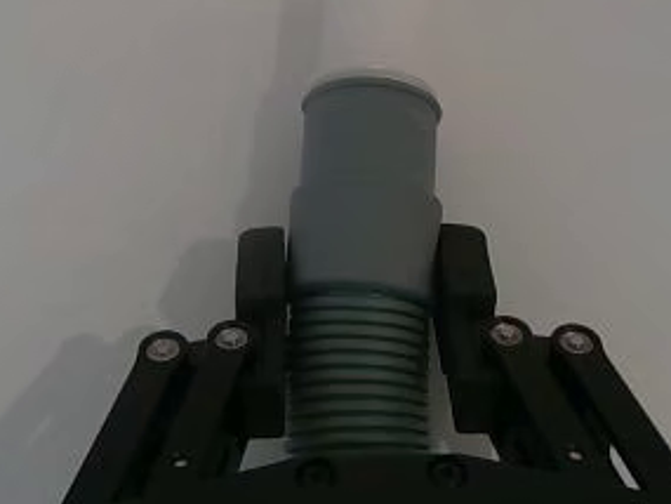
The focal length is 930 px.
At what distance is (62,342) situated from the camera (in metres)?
0.172

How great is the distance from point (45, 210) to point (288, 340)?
0.187 feet

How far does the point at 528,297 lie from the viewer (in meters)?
0.178

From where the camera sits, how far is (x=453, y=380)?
0.492 ft

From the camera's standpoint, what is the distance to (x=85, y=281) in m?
0.175

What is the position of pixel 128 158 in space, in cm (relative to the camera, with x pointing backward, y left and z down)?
(-18.2, 4.1, -1.8)

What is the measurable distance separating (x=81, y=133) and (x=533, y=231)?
0.091m

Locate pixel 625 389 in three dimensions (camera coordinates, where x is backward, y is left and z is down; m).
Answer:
(-0.144, -0.044, 0.021)

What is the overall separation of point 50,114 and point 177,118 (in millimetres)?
25

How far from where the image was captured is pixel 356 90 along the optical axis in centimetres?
16.7

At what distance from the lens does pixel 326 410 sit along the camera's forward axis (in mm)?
152

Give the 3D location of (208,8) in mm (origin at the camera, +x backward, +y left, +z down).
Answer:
(-192, 27, -52)

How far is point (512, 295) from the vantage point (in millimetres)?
178

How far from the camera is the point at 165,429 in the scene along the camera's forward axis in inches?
5.60

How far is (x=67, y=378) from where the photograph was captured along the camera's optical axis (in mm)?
171

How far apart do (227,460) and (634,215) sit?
0.094m

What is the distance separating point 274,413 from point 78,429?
4.2cm

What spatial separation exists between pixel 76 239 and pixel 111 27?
46 millimetres
